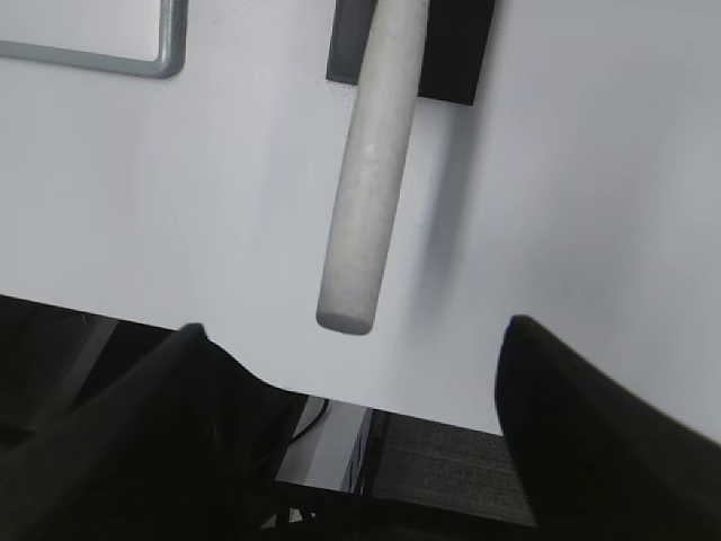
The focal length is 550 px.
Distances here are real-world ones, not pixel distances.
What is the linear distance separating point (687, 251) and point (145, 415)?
0.994 ft

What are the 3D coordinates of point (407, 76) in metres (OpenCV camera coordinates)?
(0.012, -0.049, 0.156)

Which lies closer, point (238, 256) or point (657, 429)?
point (657, 429)

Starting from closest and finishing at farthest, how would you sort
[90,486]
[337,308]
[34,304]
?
[90,486], [337,308], [34,304]

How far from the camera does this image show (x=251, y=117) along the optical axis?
0.30m

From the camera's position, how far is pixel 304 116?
0.30 m

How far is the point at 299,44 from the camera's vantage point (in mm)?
292

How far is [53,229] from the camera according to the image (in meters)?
0.33

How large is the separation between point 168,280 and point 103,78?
4.64 inches

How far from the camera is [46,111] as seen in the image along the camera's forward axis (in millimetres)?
311

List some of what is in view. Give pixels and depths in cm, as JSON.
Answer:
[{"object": "handle", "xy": [366, 169], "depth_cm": 15.9}]

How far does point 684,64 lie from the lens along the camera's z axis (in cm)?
27.9

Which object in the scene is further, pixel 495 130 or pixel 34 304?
pixel 34 304

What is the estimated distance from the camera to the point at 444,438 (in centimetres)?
107.2

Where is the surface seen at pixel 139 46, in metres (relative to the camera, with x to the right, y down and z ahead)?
(-0.118, -0.107, 0.294)

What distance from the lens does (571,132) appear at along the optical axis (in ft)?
0.96

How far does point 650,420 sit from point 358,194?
0.10m

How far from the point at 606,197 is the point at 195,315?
24.5 centimetres
